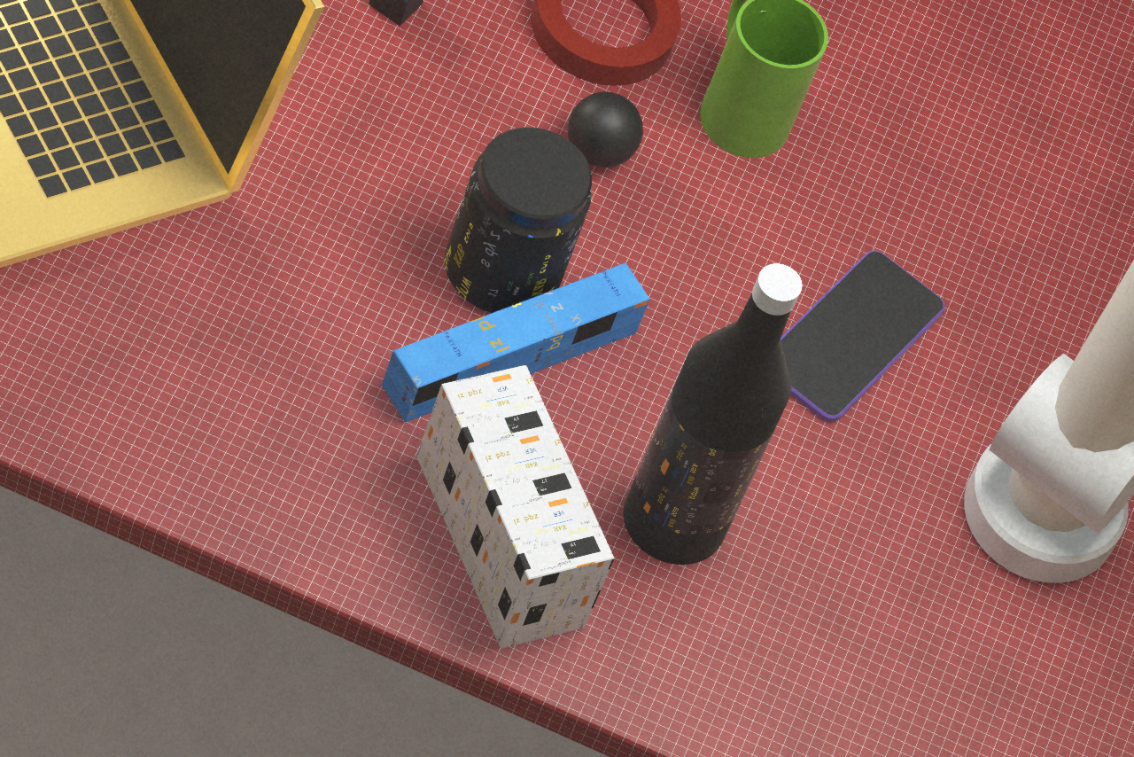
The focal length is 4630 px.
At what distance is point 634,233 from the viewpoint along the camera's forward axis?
345.3 centimetres

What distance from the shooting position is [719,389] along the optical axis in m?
3.137

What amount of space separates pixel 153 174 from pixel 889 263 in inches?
21.94

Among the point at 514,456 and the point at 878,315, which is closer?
the point at 514,456

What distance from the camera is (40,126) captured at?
132.80 inches

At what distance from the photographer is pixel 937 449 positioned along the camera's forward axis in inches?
133.97

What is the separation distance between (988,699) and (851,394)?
10.22 inches

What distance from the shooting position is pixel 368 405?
3316 mm

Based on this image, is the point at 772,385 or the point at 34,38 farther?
the point at 34,38

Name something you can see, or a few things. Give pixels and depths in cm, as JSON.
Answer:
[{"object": "box", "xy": [518, 338], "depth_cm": 331.9}, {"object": "phone", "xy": [857, 334], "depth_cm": 343.5}]

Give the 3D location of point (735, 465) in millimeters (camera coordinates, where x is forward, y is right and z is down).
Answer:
(3193, 116, 60)

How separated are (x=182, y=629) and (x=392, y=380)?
811mm

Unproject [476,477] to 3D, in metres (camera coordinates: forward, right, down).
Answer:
(3.200, -0.063, 0.068)

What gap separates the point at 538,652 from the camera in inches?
127.22

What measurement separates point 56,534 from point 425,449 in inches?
34.84

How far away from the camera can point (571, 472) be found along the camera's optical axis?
320.5 centimetres

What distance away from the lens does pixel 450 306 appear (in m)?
3.379

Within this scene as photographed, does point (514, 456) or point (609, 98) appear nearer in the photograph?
point (514, 456)
